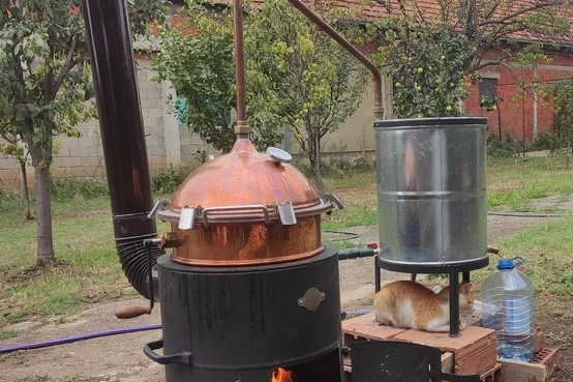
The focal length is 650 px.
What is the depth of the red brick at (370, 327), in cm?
344.9
